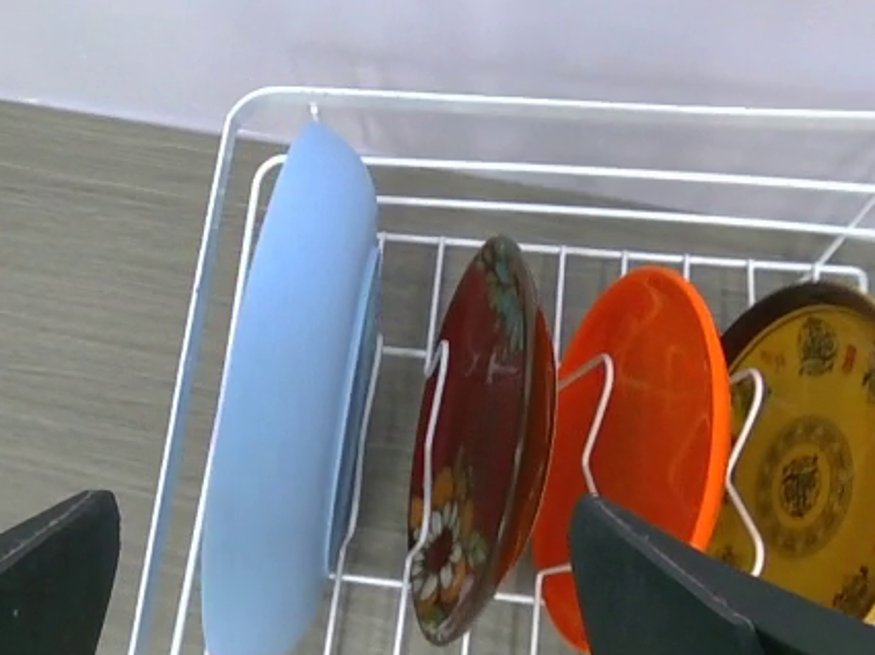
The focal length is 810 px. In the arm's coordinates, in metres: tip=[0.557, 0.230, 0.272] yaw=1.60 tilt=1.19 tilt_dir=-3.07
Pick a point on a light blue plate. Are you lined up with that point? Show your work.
Light blue plate: pixel (278, 503)
Where the gripper would land if it went straight down: (404, 607)
Offset right in the picture ≈ -0.025 m
Offset up in the picture ≈ 0.014 m
Picture right, in the arm's axes = (cos(yaw), sin(yaw)) = (cos(1.60), sin(1.60)) = (-0.029, 1.000)
Picture up, in the arm's axes = (-sin(yaw), cos(yaw)) = (-1.000, -0.029)
Move = offset right · picture right + offset up · picture up = -0.025 · (-0.029, 1.000) + 0.014 · (-1.000, -0.029) = (-0.013, -0.025) m
Target = tip + move = (0.557, 0.230) + (-0.013, -0.025) = (0.544, 0.205) m
Distance to move = √((-0.013)² + (-0.025)²) = 0.028 m
Lined up (within 0.02 m)? 0.028 ≥ 0.02, so no
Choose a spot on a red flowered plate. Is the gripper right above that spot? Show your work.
Red flowered plate: pixel (488, 322)
Where the gripper would land if it went straight down: (404, 607)
Offset right in the picture ≈ 0.038 m
Offset up in the picture ≈ 0.092 m
Picture right, in the arm's axes = (cos(yaw), sin(yaw)) = (cos(1.60), sin(1.60)) = (-0.029, 1.000)
Picture up, in the arm's axes = (-sin(yaw), cos(yaw)) = (-1.000, -0.029)
Move = offset right · picture right + offset up · picture up = 0.038 · (-0.029, 1.000) + 0.092 · (-1.000, -0.029) = (-0.093, 0.035) m
Target = tip + move = (0.557, 0.230) + (-0.093, 0.035) = (0.464, 0.265) m
Distance to move = √((-0.093)² + 0.035²) = 0.099 m
Lined up (within 0.02 m)? 0.099 ≥ 0.02, so no
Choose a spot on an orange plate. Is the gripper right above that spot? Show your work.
Orange plate: pixel (663, 439)
Where the gripper would land if it went straight down: (404, 607)
Offset right in the picture ≈ 0.097 m
Offset up in the picture ≈ 0.049 m
Picture right, in the arm's axes = (cos(yaw), sin(yaw)) = (cos(1.60), sin(1.60)) = (-0.029, 1.000)
Picture up, in the arm's axes = (-sin(yaw), cos(yaw)) = (-1.000, -0.029)
Move = offset right · picture right + offset up · picture up = 0.097 · (-0.029, 1.000) + 0.049 · (-1.000, -0.029) = (-0.052, 0.096) m
Target = tip + move = (0.557, 0.230) + (-0.052, 0.096) = (0.505, 0.326) m
Distance to move = √((-0.052)² + 0.096²) = 0.109 m
Lined up (within 0.02 m)? 0.109 ≥ 0.02, so no
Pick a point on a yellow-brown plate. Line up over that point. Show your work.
Yellow-brown plate: pixel (832, 476)
Where the gripper would land if it went straight down: (404, 607)
Offset right in the picture ≈ 0.158 m
Offset up in the picture ≈ 0.037 m
Picture right, in the arm's axes = (cos(yaw), sin(yaw)) = (cos(1.60), sin(1.60)) = (-0.029, 1.000)
Picture up, in the arm's axes = (-sin(yaw), cos(yaw)) = (-1.000, -0.029)
Move = offset right · picture right + offset up · picture up = 0.158 · (-0.029, 1.000) + 0.037 · (-1.000, -0.029) = (-0.042, 0.157) m
Target = tip + move = (0.557, 0.230) + (-0.042, 0.157) = (0.515, 0.387) m
Distance to move = √((-0.042)² + 0.157²) = 0.163 m
Lined up before moving (within 0.02 m)? 0.163 ≥ 0.02, so no
